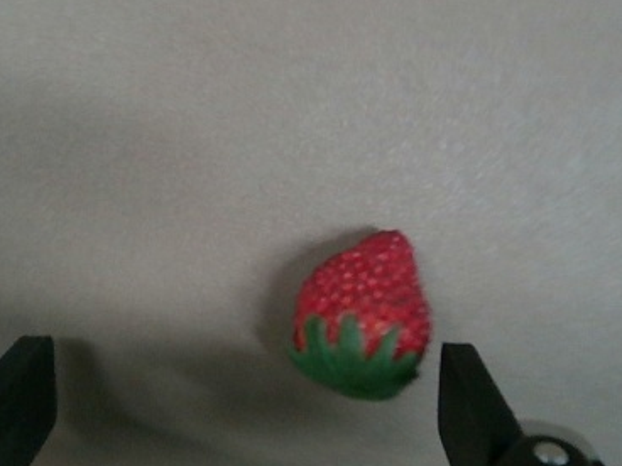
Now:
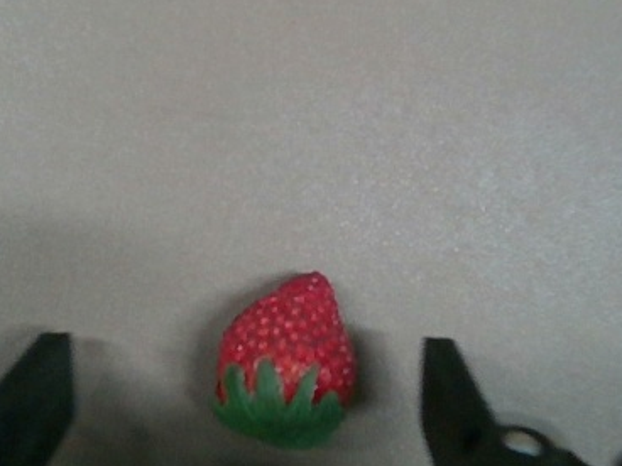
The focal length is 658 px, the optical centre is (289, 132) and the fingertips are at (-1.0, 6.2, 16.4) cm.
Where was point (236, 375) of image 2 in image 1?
[318, 326]
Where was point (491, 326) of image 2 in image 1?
[555, 306]
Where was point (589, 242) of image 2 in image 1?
out of view
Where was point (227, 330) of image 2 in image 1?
[308, 279]
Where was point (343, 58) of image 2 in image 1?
[451, 19]
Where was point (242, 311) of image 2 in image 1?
[323, 262]
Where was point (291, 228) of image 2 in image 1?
[374, 184]
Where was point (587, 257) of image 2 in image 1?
out of view
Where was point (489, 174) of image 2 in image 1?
[578, 156]
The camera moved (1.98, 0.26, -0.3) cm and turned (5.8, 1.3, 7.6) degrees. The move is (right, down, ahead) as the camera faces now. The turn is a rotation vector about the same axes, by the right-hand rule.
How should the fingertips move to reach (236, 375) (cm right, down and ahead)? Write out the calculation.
Same point in image 1: (318, 326)
Lens distortion: small
With the camera's turn undone = (318, 326) rotated by (-5.8, -1.3, -7.6) degrees = (335, 396)
Disparity in x = 335 - 236 = 99 px
Pixels from centre = 335 - 289 = 46 px
Depth = (focal length * move right - pixels from centre * move ahead) / disparity = (658 * 1.98 - 46 * (-0.3)) / 99 = (1302.84 - (-13.8)) / 99 = 1316.64 / 99 = 13.3 cm
Right of the camera = (x - centre x) * depth / focal length = (236 - 289) * 13.3 / 658 = -1.1 cm
Down from the camera = (y - centre y) * depth / focal length = (375 - 132) * 13.3 / 658 = 4.9 cm
From the fingertips = (right, down, depth) - fingertips = (-1.1, 4.9, 13.3) - (-1.0, 6.2, 16.4) = (-0.1, -1.3, -3.1) cm
Between the fingers? maybe
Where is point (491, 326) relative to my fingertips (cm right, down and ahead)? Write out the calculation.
Same point in image 1: (555, 306)
Lens distortion: small
With the camera's turn undone = (555, 306) rotated by (-5.8, -1.3, -7.6) degrees = (571, 340)
Disparity in x = 571 - 491 = 80 px
Pixels from centre = 571 - 289 = 282 px
Depth = (focal length * move right - pixels from centre * move ahead) / disparity = (658 * 1.98 - 282 * (-0.3)) / 80 = (1302.84 - (-84.6)) / 80 = 1387.44 / 80 = 17.3 cm
Right of the camera = (x - centre x) * depth / focal length = (491 - 289) * 17.3 / 658 = 5.3 cm
Down from the camera = (y - centre y) * depth / focal length = (326 - 132) * 17.3 / 658 = 5.1 cm
From the fingertips = (right, down, depth) - fingertips = (5.3, 5.1, 17.3) - (-1.0, 6.2, 16.4) = (6.3, -1.1, 0.9) cm
Between the fingers? no
